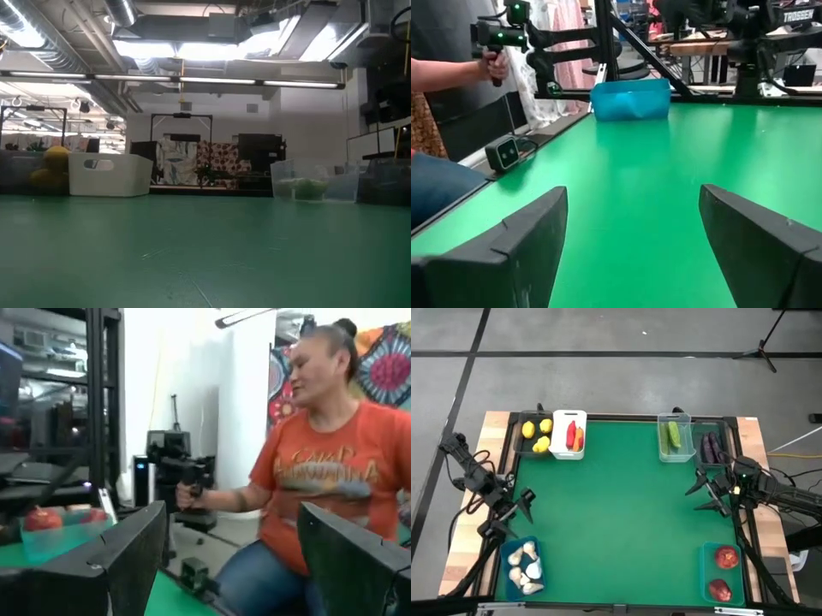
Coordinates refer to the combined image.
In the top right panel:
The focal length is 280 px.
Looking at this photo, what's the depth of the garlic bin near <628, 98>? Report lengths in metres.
~0.641 metres

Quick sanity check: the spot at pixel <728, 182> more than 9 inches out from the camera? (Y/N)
Y

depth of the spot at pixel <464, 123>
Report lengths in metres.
~2.409 metres

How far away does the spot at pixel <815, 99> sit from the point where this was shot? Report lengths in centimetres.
~63.7 centimetres

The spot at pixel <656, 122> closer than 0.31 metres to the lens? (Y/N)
N

